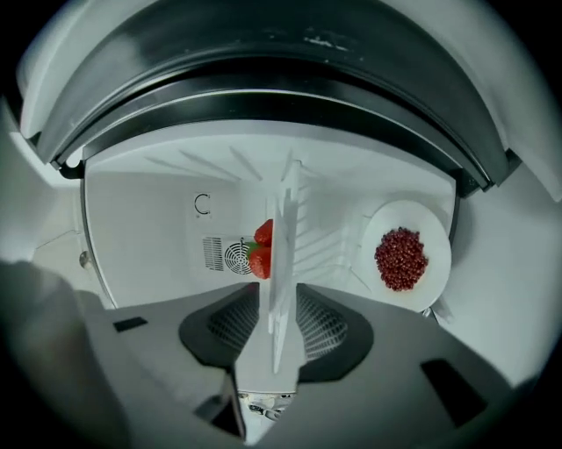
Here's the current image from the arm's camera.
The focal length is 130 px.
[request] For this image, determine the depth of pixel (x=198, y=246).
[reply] 11.5 in
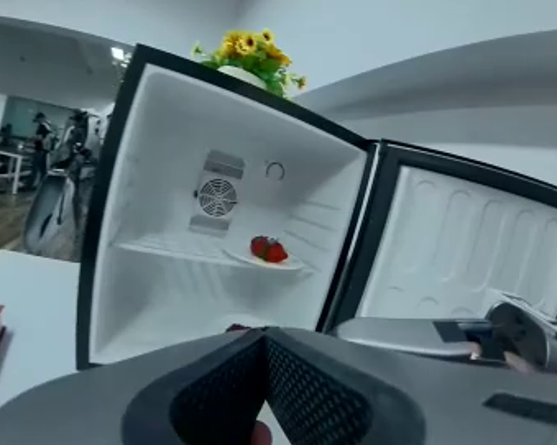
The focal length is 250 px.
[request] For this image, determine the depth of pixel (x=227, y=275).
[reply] 23.0 in
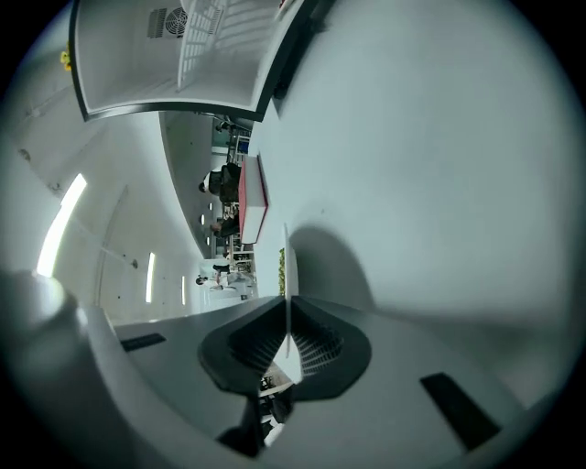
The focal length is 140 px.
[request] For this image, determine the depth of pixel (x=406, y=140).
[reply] 2.4 in
